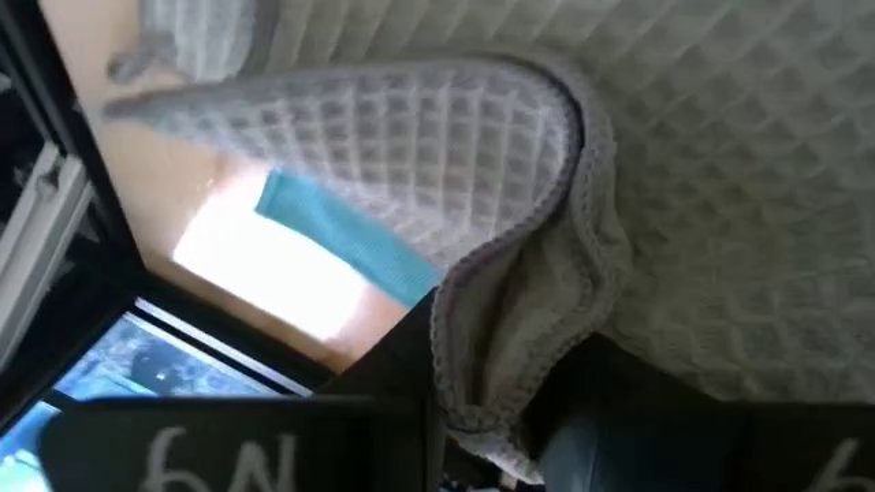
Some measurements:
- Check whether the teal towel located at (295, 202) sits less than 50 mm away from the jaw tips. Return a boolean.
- false
